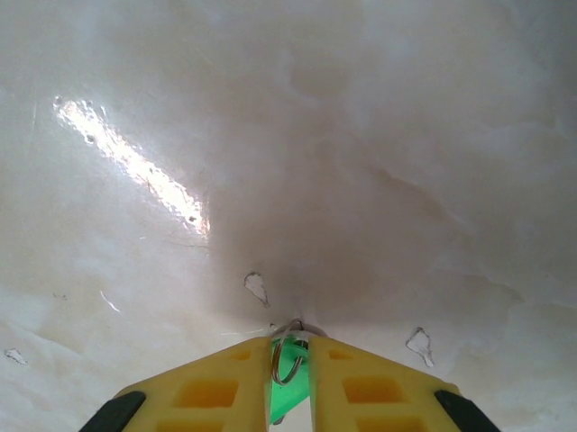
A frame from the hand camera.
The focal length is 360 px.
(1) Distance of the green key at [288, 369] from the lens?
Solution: 10.6 cm
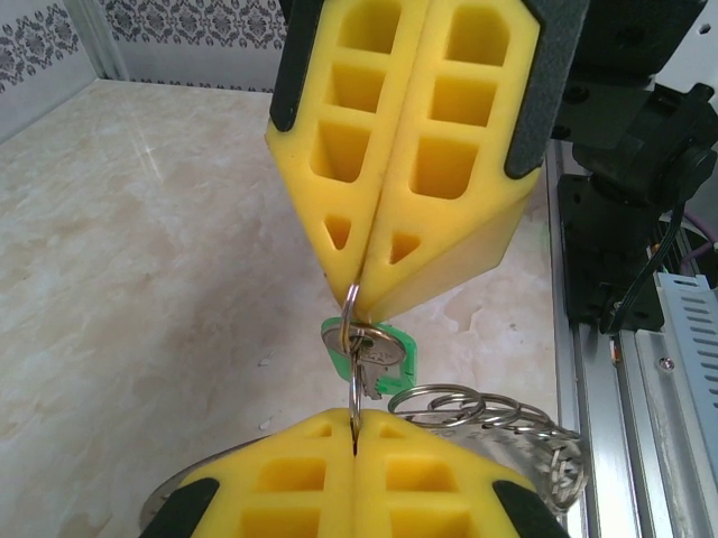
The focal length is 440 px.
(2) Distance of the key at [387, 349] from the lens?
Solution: 9.1 cm
